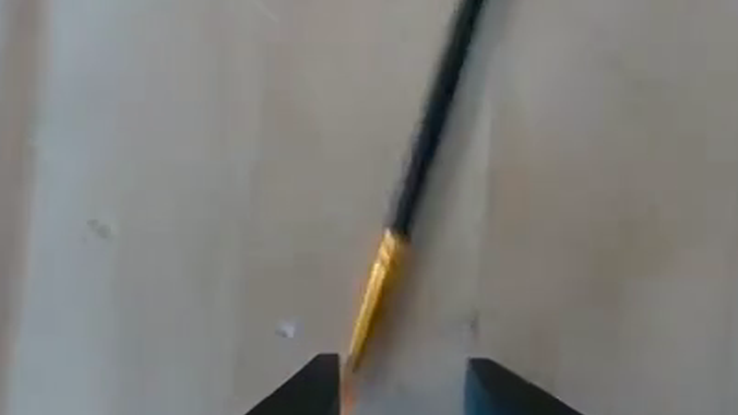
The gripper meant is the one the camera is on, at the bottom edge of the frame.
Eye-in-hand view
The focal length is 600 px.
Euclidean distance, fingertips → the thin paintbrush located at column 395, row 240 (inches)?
Approximately 1 inch.
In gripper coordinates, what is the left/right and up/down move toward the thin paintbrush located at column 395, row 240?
The gripper should go 0.1 inches to the left and 1.0 inches up.
